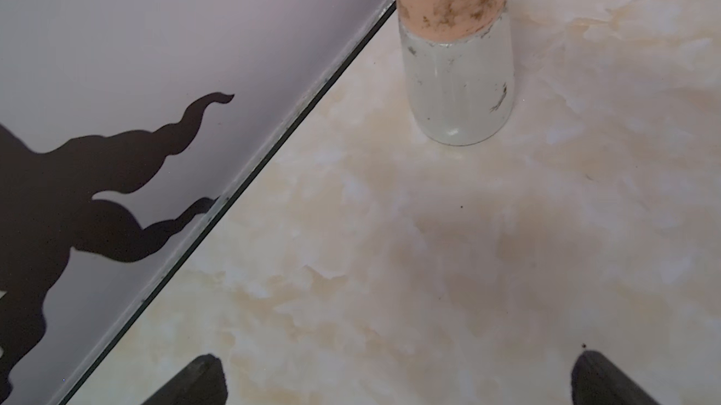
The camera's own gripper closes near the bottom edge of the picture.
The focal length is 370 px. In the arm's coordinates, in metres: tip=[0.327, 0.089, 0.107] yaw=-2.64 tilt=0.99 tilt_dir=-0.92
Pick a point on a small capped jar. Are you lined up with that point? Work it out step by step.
Small capped jar: pixel (453, 25)
Where the gripper would land if lowered straight down: (435, 382)
Offset right in the picture ≈ 0.026 m
Offset up in the picture ≈ 0.127 m
Picture right, in the arm's axes = (cos(yaw), sin(yaw)) = (cos(-2.64), sin(-2.64)) = (-0.877, -0.481)
Picture up, in the arm's axes = (-sin(yaw), cos(yaw)) = (0.481, -0.877)
Move = offset right × picture right + offset up × picture up = 0.026 × (-0.877, -0.481) + 0.127 × (0.481, -0.877) = (0.038, -0.124) m
Target = tip + move = (0.327, 0.089) + (0.038, -0.124) = (0.365, -0.035) m
Length of the move = √(0.038² + (-0.124)²) = 0.130 m
Lined up (within 0.02 m)? 0.130 ≥ 0.02, so no
